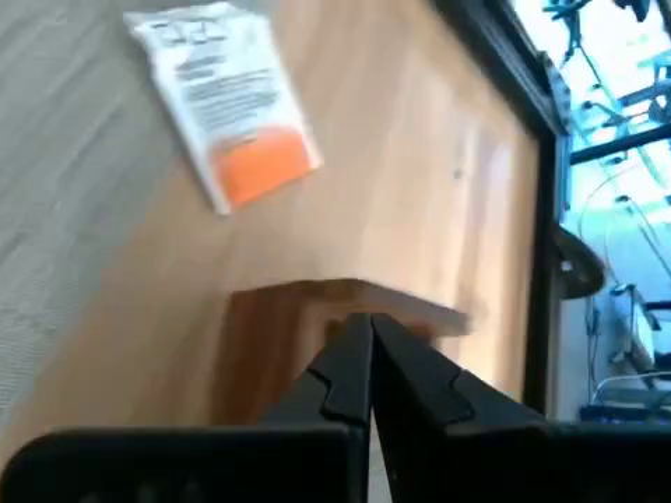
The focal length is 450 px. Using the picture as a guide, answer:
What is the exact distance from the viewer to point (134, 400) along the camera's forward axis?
0.146 meters

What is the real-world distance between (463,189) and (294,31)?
0.155 meters

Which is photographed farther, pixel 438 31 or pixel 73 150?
pixel 438 31

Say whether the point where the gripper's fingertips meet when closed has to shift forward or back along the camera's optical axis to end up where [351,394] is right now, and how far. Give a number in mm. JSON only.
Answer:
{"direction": "back", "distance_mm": 43}

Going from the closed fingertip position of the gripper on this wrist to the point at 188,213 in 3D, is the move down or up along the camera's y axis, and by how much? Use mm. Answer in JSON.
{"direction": "up", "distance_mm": 33}

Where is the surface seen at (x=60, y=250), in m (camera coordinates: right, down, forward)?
(-0.084, 0.000, 0.137)

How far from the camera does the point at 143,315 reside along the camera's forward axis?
0.152 m

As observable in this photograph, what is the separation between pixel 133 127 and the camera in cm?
15.9

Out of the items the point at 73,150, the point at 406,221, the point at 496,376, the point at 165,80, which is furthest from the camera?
the point at 496,376

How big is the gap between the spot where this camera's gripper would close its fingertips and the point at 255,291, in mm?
81

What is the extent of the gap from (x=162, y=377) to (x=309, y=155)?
0.117m

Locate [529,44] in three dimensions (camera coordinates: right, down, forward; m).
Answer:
(0.168, -0.180, 0.394)

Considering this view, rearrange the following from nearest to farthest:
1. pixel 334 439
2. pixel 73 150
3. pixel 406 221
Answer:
pixel 334 439, pixel 73 150, pixel 406 221

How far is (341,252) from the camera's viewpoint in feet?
0.729

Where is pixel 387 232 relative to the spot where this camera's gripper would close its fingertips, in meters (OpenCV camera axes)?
(0.019, -0.029, 0.140)

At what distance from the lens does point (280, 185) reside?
20.0 cm

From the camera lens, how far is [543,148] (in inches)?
16.40

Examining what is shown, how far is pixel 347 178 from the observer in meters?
0.232

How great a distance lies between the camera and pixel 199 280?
0.552 ft

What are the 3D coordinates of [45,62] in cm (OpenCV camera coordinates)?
(-9.2, -6.0, 14.2)

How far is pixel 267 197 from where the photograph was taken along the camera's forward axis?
19.6 cm

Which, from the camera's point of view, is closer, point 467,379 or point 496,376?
point 467,379

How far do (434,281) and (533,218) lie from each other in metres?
0.161

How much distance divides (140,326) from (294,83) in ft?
0.433

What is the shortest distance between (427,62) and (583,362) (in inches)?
113.09

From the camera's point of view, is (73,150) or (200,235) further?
(200,235)

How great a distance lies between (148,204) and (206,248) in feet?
0.085
